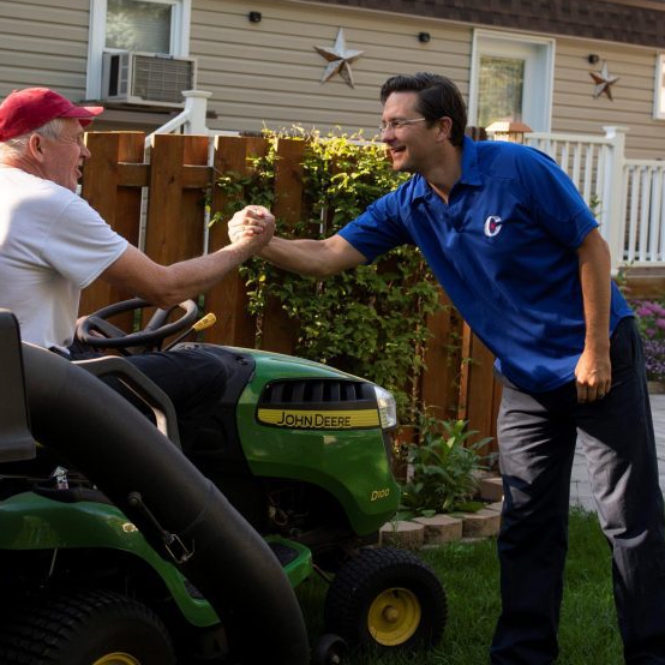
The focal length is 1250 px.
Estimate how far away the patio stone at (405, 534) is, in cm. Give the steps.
Endpoints: (380, 531), (424, 536)
Real size ~ 19.8 cm
Apparent size = sqrt((424 - 380)**2 + (536 - 531)**2) = 44 px
Depth = focal length * real size / apparent size = 1250 * 19.8 / 44 = 562.5 cm
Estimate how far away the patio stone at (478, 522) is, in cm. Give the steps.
Endpoints: (462, 522), (499, 522)
Real size ~ 17.8 cm
Apparent size = 499 - 462 = 37 px
Depth = focal length * real size / apparent size = 1250 * 17.8 / 37 = 601.4 cm
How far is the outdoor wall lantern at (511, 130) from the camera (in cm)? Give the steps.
Endpoints: (486, 127), (531, 132)
Real size ~ 25.5 cm
Apparent size = sqrt((531 - 486)**2 + (132 - 127)**2) = 45 px
Depth = focal length * real size / apparent size = 1250 * 25.5 / 45 = 708.3 cm
